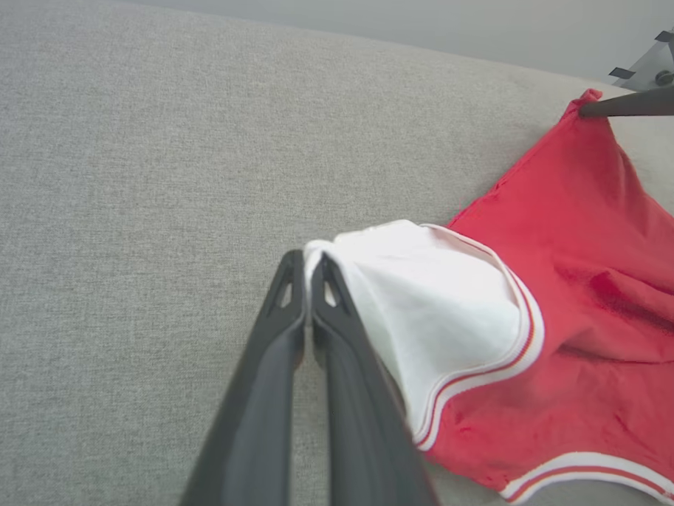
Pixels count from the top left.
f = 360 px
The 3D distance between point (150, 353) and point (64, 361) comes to 41 millimeters.
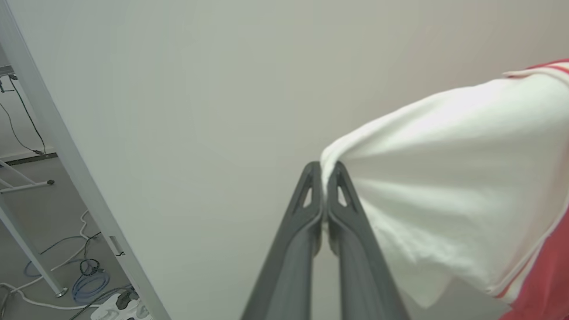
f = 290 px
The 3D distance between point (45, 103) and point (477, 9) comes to 448 millimeters.
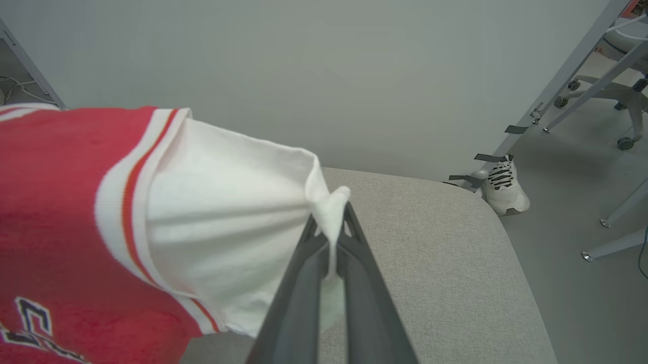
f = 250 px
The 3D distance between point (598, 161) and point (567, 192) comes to 363 millimeters.
